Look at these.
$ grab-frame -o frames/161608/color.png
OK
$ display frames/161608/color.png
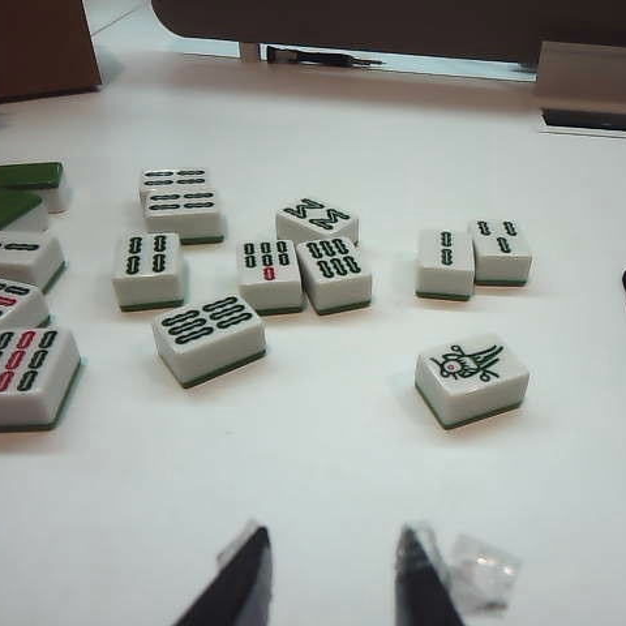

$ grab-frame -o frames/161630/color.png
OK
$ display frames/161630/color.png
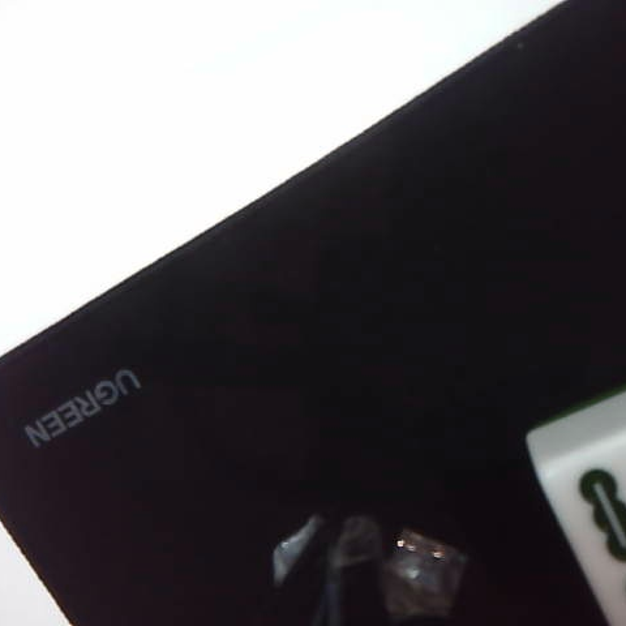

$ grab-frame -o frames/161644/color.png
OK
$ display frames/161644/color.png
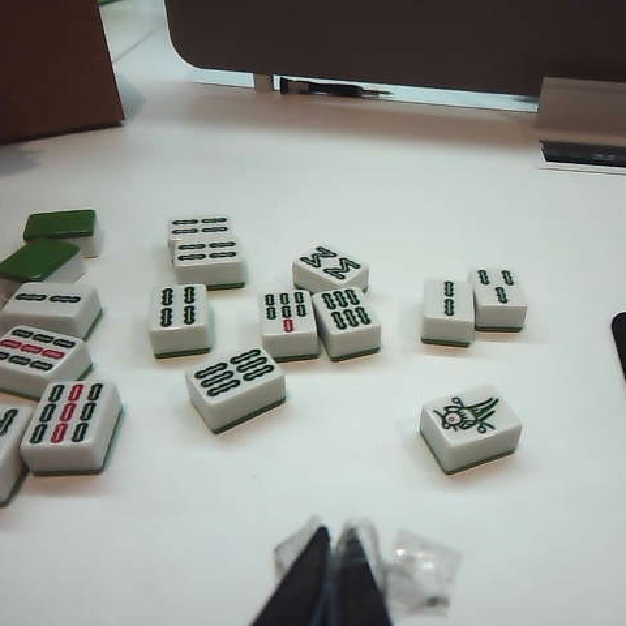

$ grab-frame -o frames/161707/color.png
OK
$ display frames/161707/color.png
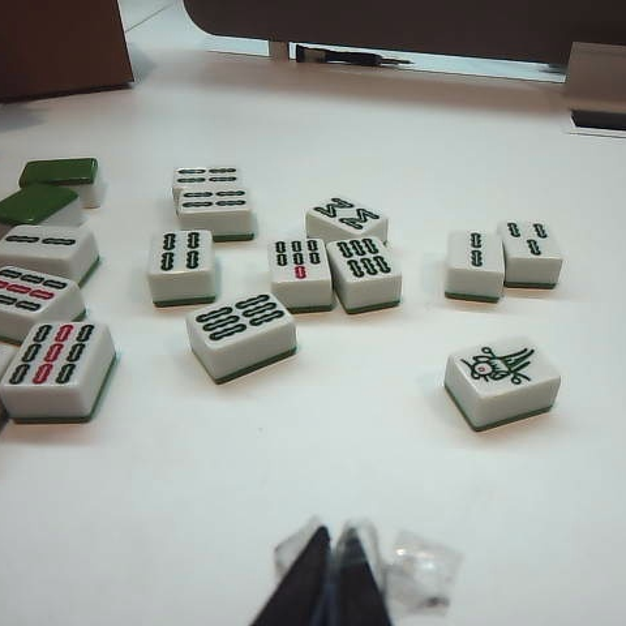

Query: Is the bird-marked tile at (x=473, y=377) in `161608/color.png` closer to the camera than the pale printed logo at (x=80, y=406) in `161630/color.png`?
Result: no
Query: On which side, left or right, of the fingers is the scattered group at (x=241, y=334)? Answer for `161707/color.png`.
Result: left
